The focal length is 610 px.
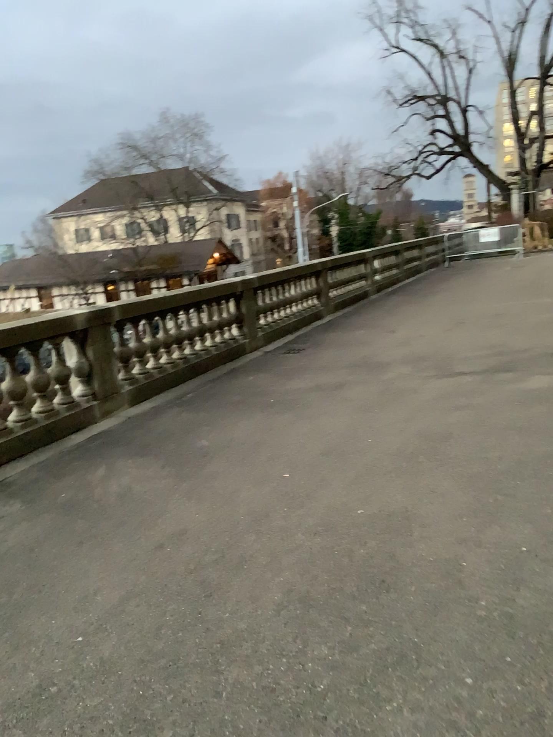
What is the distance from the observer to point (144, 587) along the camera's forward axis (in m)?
2.73

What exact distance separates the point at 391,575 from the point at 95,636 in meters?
1.23

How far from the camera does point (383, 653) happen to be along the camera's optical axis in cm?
212

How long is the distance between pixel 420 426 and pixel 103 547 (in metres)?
2.43

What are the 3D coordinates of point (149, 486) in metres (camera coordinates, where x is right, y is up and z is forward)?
(-0.82, -0.83, 3.99)

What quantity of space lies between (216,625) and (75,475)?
243 cm

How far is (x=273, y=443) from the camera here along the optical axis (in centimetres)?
453

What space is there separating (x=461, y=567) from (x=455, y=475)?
989 millimetres

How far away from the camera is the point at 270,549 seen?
293cm

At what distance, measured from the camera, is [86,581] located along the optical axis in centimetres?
285

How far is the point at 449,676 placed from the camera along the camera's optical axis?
197 centimetres

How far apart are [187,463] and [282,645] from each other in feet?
7.35

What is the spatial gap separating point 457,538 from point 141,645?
4.79ft

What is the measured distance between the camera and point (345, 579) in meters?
2.61

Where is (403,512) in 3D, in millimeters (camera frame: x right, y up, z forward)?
(656, -780, 3123)

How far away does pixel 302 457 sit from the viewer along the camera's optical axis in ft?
13.6

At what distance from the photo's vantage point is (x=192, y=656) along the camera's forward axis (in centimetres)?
222

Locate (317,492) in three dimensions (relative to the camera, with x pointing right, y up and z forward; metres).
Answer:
(0.24, -0.76, 3.52)
